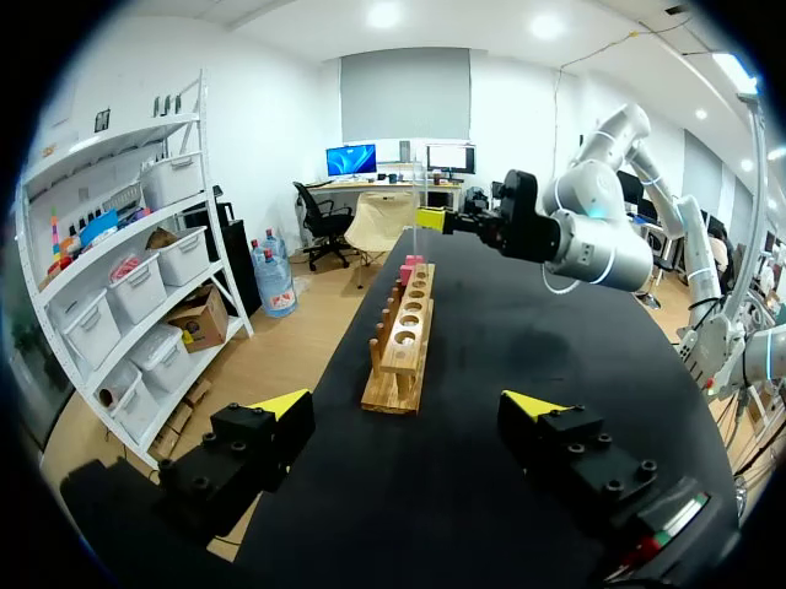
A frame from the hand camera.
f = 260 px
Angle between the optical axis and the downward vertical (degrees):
60 degrees
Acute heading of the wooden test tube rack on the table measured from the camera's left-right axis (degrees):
78 degrees
